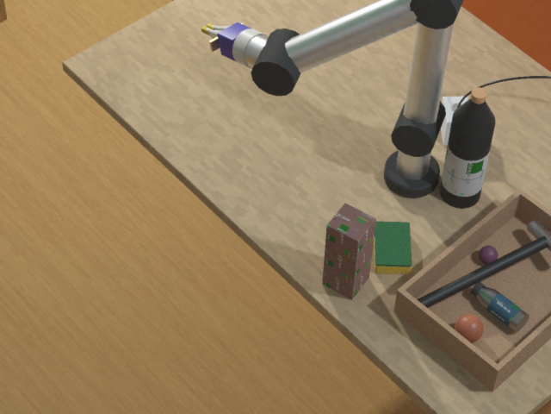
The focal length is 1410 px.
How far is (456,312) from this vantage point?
2849 mm

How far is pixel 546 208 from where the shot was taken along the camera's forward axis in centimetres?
293.2

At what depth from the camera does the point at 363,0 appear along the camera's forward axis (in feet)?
11.244

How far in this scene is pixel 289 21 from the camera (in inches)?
132.93

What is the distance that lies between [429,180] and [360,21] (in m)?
0.483

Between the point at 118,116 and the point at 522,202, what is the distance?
91.6 cm

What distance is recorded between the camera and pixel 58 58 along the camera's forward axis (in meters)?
4.601

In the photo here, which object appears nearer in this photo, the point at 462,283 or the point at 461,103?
the point at 462,283

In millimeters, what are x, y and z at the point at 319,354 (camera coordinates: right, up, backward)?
(122, -405, -3902)

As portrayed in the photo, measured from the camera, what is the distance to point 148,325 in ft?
12.960

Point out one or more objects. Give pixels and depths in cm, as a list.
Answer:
- ball (469, 327): 276.4 cm
- sponge (393, 247): 291.3 cm

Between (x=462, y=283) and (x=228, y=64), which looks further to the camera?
(x=228, y=64)

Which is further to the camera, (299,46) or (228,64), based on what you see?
(228,64)

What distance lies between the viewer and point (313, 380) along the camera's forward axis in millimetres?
3847

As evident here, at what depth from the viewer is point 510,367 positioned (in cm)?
273.1

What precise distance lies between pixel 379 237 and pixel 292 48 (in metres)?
0.454

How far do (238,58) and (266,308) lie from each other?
1.304 meters

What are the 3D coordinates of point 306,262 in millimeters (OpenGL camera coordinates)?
(63, -115, -2925)
